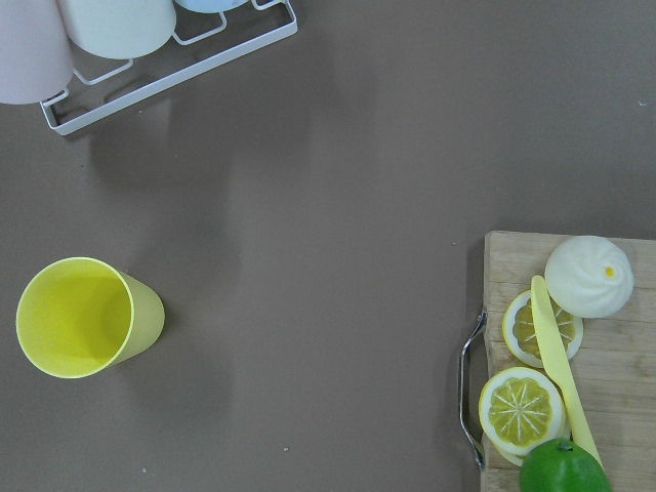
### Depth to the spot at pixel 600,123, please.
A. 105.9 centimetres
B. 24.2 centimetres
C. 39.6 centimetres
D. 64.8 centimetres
C.

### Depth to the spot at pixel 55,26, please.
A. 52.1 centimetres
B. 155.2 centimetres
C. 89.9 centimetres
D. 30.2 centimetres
D.

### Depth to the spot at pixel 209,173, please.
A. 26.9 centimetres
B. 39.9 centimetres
B.

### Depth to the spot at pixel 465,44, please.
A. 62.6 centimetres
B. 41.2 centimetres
B.

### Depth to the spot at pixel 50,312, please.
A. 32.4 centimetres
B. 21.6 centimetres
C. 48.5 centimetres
A.

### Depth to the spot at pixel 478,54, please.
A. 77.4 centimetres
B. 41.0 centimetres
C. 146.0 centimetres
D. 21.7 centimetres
B.

